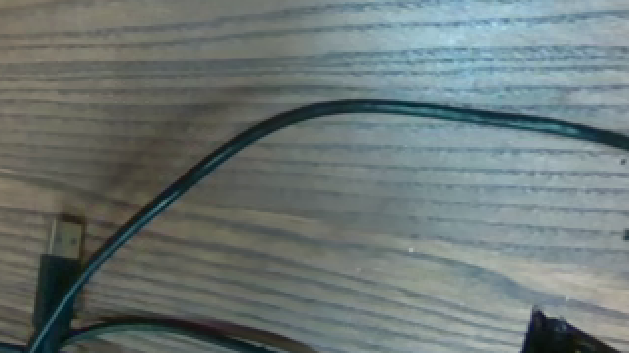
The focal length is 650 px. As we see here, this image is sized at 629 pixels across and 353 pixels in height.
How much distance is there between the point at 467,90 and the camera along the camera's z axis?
0.758 feet

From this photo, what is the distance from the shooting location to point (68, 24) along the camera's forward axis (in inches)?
8.89

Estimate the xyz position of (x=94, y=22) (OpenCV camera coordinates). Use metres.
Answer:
(-0.081, -0.057, 0.226)

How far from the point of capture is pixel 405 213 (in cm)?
23.7

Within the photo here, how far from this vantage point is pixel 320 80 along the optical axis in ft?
0.754

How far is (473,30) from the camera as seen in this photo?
0.748ft

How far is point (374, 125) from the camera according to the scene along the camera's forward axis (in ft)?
0.763

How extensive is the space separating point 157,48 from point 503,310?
0.505 ft

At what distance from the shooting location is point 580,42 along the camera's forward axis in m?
0.229

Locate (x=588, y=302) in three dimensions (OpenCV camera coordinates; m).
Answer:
(0.093, 0.043, 0.243)

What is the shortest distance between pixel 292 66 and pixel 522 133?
8.2 cm

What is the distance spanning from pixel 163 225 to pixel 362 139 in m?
0.079

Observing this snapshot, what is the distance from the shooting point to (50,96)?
0.230 m

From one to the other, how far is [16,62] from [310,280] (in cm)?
13.7

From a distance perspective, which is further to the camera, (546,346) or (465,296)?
(465,296)

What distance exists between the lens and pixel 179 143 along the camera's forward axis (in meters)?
0.233

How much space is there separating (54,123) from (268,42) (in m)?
0.086

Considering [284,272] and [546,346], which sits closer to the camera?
[546,346]

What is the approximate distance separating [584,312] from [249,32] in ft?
0.498

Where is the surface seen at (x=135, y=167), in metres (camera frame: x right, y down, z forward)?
(-0.067, -0.003, 0.234)

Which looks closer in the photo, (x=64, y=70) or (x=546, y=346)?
(x=546, y=346)
